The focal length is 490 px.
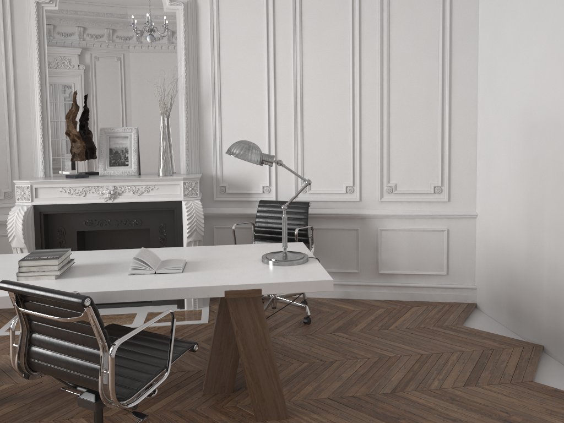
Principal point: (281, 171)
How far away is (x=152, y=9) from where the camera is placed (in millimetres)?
4361

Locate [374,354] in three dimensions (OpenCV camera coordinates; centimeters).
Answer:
(62, 122, 326)

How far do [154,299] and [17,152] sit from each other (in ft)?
9.02

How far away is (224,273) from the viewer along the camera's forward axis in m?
2.56

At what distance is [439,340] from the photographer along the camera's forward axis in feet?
11.4

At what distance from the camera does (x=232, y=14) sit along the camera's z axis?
441cm

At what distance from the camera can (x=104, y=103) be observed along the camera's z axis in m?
4.36

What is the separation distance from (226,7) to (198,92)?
80 cm

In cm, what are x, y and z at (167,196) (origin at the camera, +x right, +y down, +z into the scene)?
(-97, 21, 411)

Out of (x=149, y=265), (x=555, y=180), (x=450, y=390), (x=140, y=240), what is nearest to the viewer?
(x=149, y=265)

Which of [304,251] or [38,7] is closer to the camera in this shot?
[304,251]

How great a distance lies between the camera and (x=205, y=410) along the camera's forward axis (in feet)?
8.57

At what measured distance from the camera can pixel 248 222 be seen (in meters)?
4.15

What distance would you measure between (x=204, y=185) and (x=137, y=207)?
0.69 m

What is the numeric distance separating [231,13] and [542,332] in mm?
3560

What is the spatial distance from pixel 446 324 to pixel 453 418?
52.5 inches

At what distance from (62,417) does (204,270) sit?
107 centimetres

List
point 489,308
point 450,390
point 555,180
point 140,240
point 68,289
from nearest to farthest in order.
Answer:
1. point 68,289
2. point 450,390
3. point 555,180
4. point 489,308
5. point 140,240

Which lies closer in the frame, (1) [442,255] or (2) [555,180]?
(2) [555,180]

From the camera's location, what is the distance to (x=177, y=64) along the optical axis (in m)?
4.42

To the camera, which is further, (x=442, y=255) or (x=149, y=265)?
(x=442, y=255)

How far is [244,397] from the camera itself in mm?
2737

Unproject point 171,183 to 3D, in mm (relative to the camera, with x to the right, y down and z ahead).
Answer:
(-935, 94, 4101)
